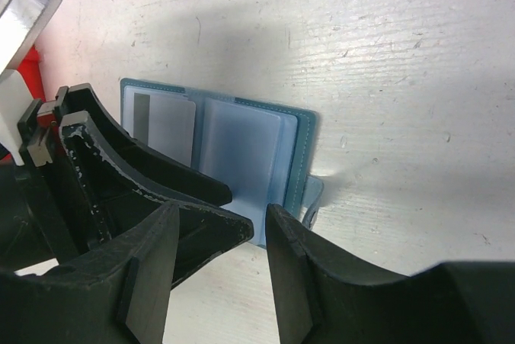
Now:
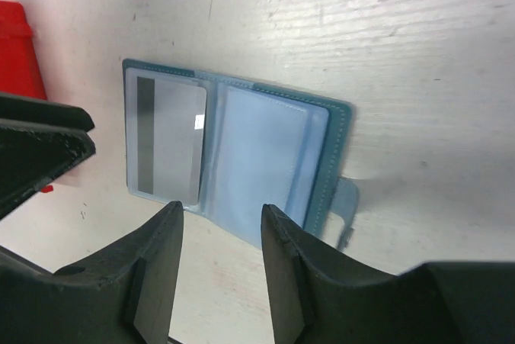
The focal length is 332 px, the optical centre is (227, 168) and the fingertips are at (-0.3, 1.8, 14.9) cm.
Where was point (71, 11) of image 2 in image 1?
[77, 39]
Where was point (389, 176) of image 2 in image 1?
[348, 172]
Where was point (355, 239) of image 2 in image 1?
[324, 229]
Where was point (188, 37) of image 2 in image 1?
[180, 60]
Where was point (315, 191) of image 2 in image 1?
[288, 188]
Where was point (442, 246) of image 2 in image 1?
[394, 231]
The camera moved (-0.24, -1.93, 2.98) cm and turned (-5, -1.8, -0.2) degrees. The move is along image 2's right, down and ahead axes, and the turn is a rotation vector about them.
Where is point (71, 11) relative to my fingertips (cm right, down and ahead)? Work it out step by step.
Same point in image 1: (77, 39)
Lens distortion: small
Corrected for the turn = (77, 39) rotated by (5, 1.8, 0.2) degrees = (84, 6)
Shift in x = 84 − 71 = 13 px
Pixels from centre = 84 − 227 = -143 px
Depth = (focal length × move right − pixels from centre × move ahead) ÷ shift = (332 × (-0.24) − (-143) × 2.98) ÷ 13 = (-79.68 − (-426.14)) ÷ 13 = 346.46 ÷ 13 = 26.7 cm
Right of the camera ≈ -12.6 cm
Down from the camera ≈ -12.7 cm
Offset = (right, down, depth) − fingertips = (-12.6, -12.7, 26.7) − (-0.3, 1.8, 14.9) = (-12.3, -14.5, 11.8) cm
Between the fingers? no
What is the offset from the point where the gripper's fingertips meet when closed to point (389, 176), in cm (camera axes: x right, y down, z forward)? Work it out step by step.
Same point in image 1: (348, 172)
Lens distortion: small
Corrected for the turn = (348, 172) rotated by (5, 1.8, 0.2) degrees = (360, 143)
Shift in y = 143 − 176 = -33 px
Pixels from centre = 143 − 168 = -25 px
Depth = (focal length × move down − pixels from centre × move ahead) ÷ shift = (332 × (-1.93) − (-25) × 2.98) ÷ (-33) = (-640.76 − (-74.5)) ÷ (-33) = -566.26 ÷ (-33) = 17.2 cm
Right of the camera = (x − centre x) × depth ÷ focal length = (389 − 227) × 17.2 ÷ 332 = 8.4 cm
Down from the camera = (y − centre y) × depth ÷ focal length = (176 − 168) × 17.2 ÷ 332 = 0.4 cm
Offset = (right, down, depth) − fingertips = (8.4, 0.4, 17.2) − (-0.3, 1.8, 14.9) = (8.7, -1.4, 2.3) cm
Between the fingers? no
